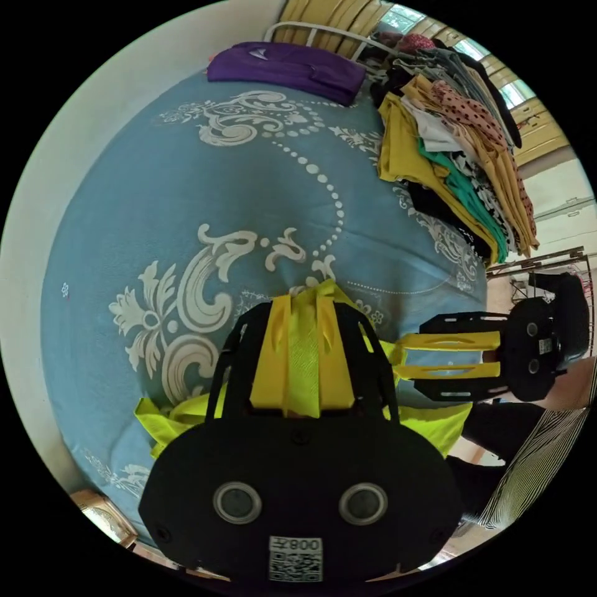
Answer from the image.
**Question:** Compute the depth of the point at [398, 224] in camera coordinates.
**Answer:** 24.1 cm or so.

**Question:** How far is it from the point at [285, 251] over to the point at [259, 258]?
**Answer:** Best guess: 3.2 cm.

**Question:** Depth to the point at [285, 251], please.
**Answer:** That's 20.1 cm.

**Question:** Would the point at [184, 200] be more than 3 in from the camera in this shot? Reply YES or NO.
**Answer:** YES.

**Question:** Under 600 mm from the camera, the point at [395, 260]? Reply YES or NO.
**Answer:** YES.

